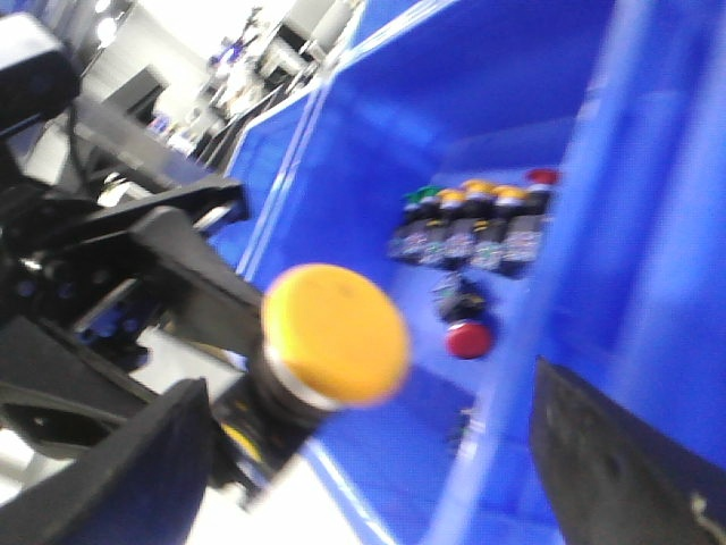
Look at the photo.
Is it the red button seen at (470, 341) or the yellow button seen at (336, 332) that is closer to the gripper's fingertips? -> the yellow button
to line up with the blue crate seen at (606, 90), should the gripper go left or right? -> right
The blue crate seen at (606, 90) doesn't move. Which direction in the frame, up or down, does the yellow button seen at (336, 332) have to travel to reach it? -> up
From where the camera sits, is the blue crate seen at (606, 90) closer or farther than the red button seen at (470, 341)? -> closer
